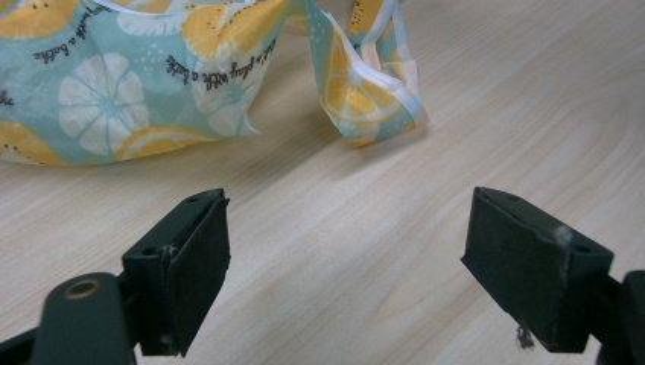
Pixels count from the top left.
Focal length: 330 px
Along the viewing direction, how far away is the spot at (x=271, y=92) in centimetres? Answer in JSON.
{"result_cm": 17.1}
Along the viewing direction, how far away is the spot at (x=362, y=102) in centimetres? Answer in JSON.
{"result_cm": 13.8}
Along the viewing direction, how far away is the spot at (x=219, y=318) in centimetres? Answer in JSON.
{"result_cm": 11.6}
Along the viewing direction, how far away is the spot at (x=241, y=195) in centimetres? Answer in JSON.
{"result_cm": 14.1}
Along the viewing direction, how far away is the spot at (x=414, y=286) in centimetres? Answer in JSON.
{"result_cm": 12.3}
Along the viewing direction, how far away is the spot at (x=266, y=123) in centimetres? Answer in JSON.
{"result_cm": 16.0}
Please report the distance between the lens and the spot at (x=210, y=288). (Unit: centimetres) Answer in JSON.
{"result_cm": 8.2}
